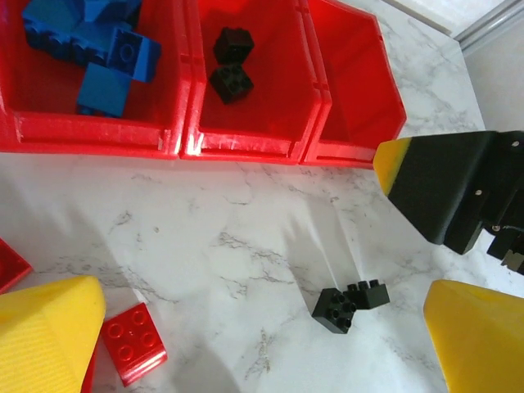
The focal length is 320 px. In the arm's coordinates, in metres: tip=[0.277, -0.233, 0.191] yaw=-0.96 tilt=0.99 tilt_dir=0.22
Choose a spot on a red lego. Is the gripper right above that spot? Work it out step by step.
Red lego: at (129, 335)
Spot straight below the gripper: (149, 306)
Offset right in the image: about -0.011 m
Offset up in the image: about -0.019 m
Image right, in the arm's axes = (cos(yaw), sin(yaw)) = (cos(-0.96), sin(-0.96)) = (0.574, -0.819)
Image up, in the arm's axes = (-sin(yaw), cos(yaw)) = (0.819, 0.574)
Move = offset right * image right + offset up * image up = -0.011 * (0.574, -0.819) + (-0.019) * (0.819, 0.574) = (-0.022, -0.002) m
Target = tip + move = (0.277, -0.233) + (-0.022, -0.002) = (0.255, -0.235) m
Length of the move = sqrt((-0.022)^2 + (-0.002)^2) = 0.022 m
Lined up (within 0.02 m)? 0.022 >= 0.02, so no
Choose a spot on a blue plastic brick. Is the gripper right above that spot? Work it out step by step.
Blue plastic brick: at (104, 90)
Spot straight below the gripper: (149, 306)
Offset right in the image: about -0.058 m
Offset up in the image: about 0.153 m
Image right, in the arm's axes = (cos(yaw), sin(yaw)) = (cos(-0.96), sin(-0.96)) = (0.574, -0.819)
Image up, in the arm's axes = (-sin(yaw), cos(yaw)) = (0.819, 0.574)
Move = offset right * image right + offset up * image up = -0.058 * (0.574, -0.819) + 0.153 * (0.819, 0.574) = (0.092, 0.135) m
Target = tip + move = (0.277, -0.233) + (0.092, 0.135) = (0.369, -0.098) m
Length of the move = sqrt(0.092^2 + 0.135^2) = 0.163 m
Lined up (within 0.02 m)? 0.163 >= 0.02, so no
